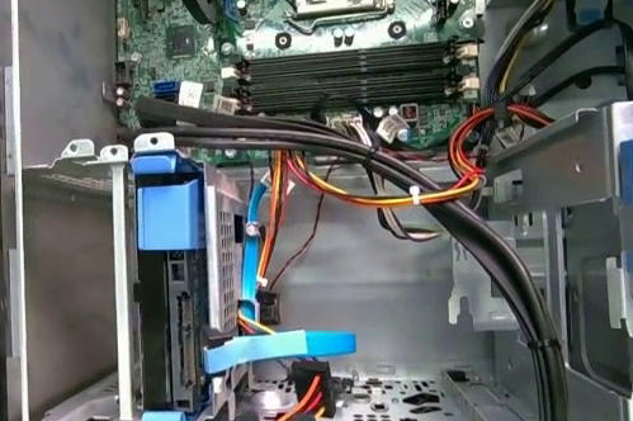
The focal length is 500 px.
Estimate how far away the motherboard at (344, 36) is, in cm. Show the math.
Actual size: about 24.6 cm
Edges: (117, 36), (478, 36)
Apparent size = 478 - 117 = 361 px
Depth = focal length * actual size / apparent size = 500 * 24.6 / 361 = 34.1 cm
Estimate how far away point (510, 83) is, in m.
0.318
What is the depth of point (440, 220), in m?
0.250
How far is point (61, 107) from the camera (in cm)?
29.3
